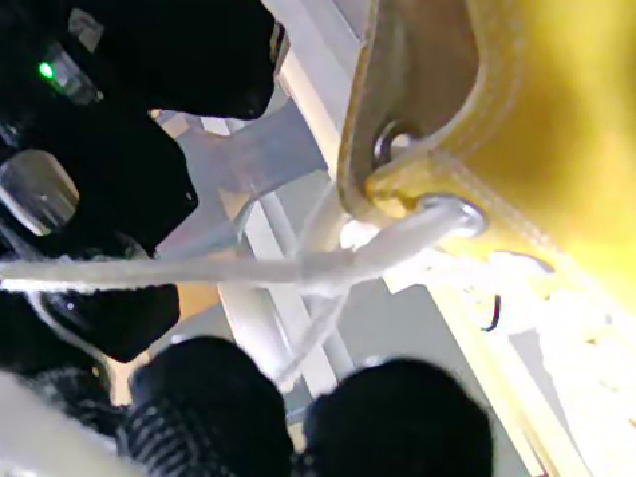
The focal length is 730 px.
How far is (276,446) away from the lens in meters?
0.08

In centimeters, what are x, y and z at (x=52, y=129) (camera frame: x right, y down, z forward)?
(-4.7, -1.9, 12.9)

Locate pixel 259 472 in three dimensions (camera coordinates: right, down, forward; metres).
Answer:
(-0.006, 0.025, 0.075)

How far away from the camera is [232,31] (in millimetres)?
141

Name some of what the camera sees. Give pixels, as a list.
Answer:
- top eyelet (467, 216)

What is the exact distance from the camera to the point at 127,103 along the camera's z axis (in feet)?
0.44

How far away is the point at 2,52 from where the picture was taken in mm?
127

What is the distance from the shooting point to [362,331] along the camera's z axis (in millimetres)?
638

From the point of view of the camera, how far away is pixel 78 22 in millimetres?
131

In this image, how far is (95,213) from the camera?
13.6 cm

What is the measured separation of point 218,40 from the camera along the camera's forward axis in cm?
14.0
